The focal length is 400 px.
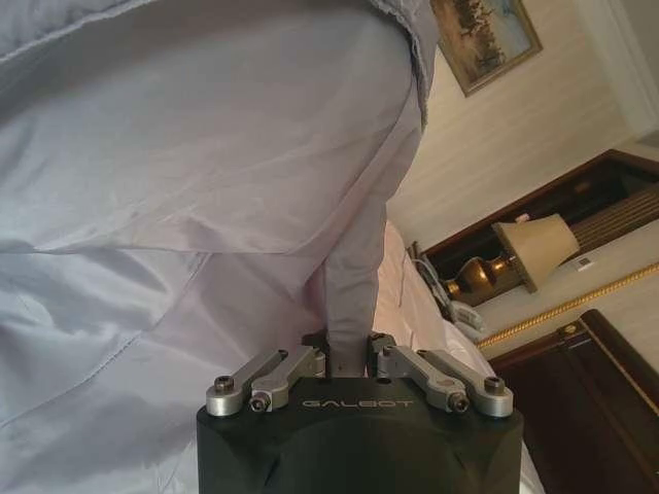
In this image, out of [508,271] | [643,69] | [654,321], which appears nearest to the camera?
[654,321]

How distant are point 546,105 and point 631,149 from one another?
0.691 m

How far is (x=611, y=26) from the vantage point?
9.419 feet

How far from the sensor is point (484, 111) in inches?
126.06

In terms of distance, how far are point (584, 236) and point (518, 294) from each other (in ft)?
1.815

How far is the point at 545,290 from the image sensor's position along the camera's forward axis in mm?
2238

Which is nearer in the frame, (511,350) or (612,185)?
(511,350)

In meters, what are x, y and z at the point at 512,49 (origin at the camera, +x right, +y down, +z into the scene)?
(1.414, -1.506, 3.004)

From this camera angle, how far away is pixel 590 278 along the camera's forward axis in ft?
6.928

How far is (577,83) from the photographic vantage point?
9.957ft

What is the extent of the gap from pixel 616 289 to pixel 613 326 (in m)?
0.340

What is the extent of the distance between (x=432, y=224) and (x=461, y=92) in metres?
1.121

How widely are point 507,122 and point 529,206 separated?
0.703 meters

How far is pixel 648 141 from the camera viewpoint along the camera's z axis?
2909 mm

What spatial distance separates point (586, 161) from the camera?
322.7 centimetres

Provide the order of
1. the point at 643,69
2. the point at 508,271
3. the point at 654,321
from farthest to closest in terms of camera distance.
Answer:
the point at 643,69, the point at 508,271, the point at 654,321

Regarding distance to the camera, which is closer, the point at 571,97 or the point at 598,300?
the point at 598,300

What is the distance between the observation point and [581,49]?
9.684ft

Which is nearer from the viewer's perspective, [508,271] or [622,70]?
[508,271]

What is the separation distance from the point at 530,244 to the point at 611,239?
566mm

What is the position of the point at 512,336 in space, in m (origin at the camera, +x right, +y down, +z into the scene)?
(0.982, 0.452, 2.097)

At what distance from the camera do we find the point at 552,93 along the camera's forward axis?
121.35 inches

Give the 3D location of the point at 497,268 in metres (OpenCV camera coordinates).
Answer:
(0.985, 0.104, 2.282)
